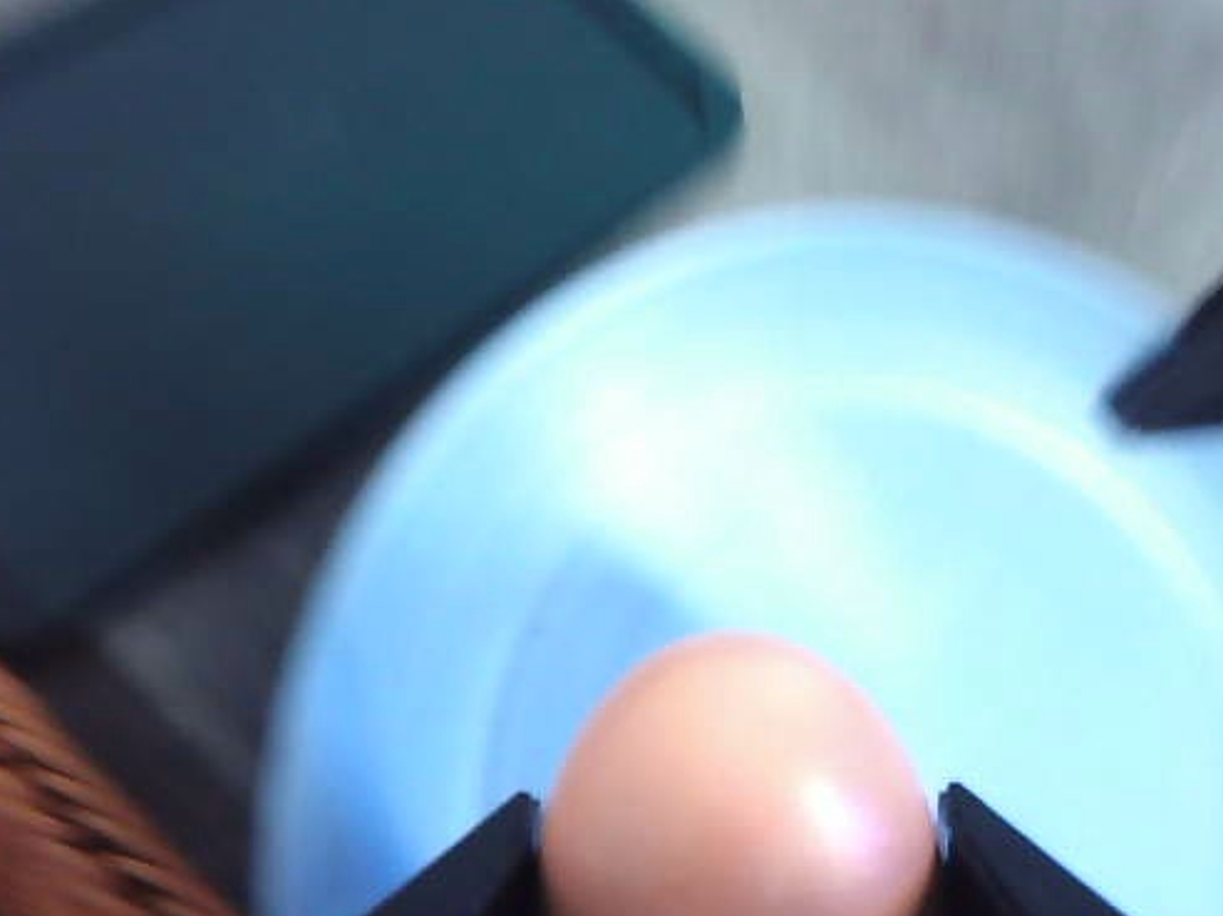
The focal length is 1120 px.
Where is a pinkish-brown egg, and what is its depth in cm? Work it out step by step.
Pixel: (740, 884)
Edge pixels: (544, 889), (936, 889)
Span in the image = 936 − 544 = 392 px
True span ≈ 3.7 cm
Distance from the camera = focal length × true span / span in the image = 1120 × 3.7 / 392 = 10.6 cm
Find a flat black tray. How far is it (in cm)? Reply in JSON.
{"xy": [254, 227], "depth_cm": 30.7}
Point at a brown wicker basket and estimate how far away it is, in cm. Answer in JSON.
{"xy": [45, 884], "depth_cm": 21.2}
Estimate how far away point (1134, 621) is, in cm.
25.3
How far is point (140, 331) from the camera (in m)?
0.29
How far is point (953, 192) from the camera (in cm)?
35.2
